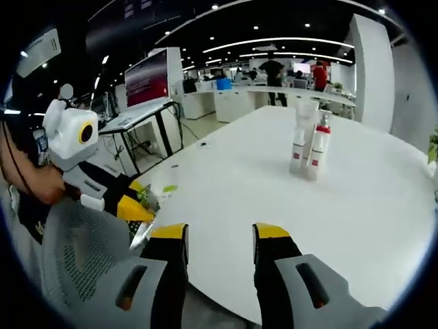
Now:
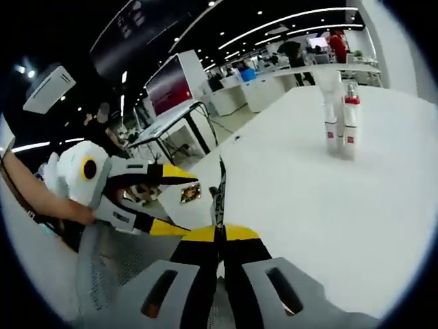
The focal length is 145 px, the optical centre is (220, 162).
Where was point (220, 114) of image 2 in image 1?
[186, 117]
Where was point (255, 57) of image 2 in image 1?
[235, 68]
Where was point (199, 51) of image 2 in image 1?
[184, 50]
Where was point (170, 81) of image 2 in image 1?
[150, 74]
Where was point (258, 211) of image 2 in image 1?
[219, 218]
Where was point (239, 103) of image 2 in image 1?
[207, 110]
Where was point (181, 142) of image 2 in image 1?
[144, 138]
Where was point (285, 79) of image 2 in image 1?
[259, 95]
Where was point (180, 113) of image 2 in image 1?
[152, 109]
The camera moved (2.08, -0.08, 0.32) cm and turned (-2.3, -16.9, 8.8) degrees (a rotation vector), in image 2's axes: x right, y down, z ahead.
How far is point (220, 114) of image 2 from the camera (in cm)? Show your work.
Match in image 1: (186, 117)
Lens distortion: small
With the camera's turn undone = (186, 117) rotated by (2.3, 16.9, -8.8) degrees = (222, 114)
Disparity in x = 222 − 220 = 2 px, too small to triangulate
Depth ≈ 391.4 cm
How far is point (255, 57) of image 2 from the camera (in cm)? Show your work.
Match in image 1: (235, 68)
Lens distortion: too large to triangulate
Depth ≈ 414.6 cm
